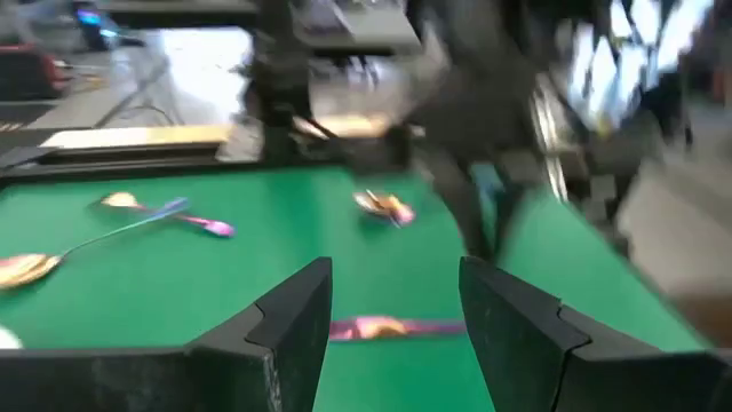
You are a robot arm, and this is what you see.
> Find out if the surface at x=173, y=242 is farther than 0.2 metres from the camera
Yes.
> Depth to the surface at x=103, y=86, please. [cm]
328.5 centimetres.
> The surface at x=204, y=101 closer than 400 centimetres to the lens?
Yes.
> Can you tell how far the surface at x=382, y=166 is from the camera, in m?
0.249 metres.
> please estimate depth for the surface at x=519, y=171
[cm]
22.1 centimetres.
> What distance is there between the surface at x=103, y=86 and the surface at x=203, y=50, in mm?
1070 millimetres.
